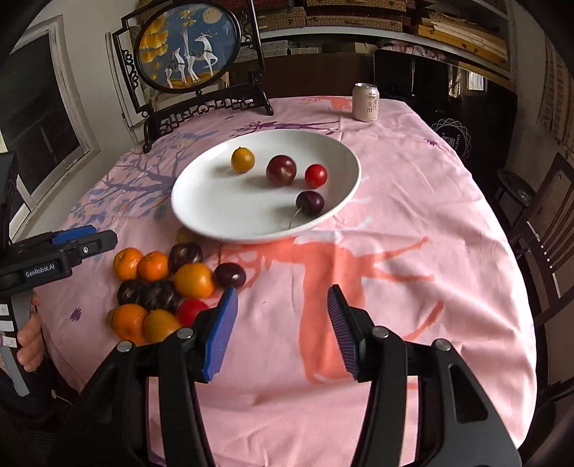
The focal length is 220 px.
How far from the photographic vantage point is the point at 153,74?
0.413 m

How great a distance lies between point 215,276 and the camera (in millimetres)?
192

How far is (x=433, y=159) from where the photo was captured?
12.05 inches

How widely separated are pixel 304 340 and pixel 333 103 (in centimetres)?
63.5

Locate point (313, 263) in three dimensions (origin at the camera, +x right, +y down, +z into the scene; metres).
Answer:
(0.028, 0.027, 0.212)

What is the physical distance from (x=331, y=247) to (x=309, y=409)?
15.3cm

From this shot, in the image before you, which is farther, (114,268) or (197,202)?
(197,202)

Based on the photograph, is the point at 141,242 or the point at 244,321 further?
the point at 141,242

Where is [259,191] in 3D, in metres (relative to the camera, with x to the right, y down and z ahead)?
(-0.033, -0.058, 0.291)

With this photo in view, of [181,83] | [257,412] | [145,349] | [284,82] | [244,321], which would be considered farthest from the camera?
[284,82]

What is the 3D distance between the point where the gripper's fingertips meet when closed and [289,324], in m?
0.060

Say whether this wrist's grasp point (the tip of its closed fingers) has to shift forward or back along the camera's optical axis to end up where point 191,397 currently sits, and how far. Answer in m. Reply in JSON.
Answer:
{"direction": "back", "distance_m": 0.083}

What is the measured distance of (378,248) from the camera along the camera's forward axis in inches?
8.30

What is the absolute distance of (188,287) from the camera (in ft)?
0.596

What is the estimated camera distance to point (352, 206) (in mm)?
256

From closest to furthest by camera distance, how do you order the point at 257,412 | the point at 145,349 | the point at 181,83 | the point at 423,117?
the point at 145,349, the point at 257,412, the point at 181,83, the point at 423,117

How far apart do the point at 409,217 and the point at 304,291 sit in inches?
5.96

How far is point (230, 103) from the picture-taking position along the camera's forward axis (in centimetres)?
55.9

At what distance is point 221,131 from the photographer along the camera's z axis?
0.480 m

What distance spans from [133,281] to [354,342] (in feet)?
0.748

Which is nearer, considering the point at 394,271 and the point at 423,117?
the point at 394,271

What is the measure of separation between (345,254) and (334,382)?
12.1 centimetres

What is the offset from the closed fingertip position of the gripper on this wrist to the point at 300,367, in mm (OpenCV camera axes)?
(11, 66, 19)

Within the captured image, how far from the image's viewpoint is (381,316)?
16.4 centimetres

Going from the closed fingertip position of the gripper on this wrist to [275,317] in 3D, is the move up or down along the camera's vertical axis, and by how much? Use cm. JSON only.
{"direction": "down", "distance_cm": 3.4}

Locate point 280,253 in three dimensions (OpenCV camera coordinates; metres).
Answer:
(-0.003, 0.019, 0.227)

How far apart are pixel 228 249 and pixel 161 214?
14.7 centimetres
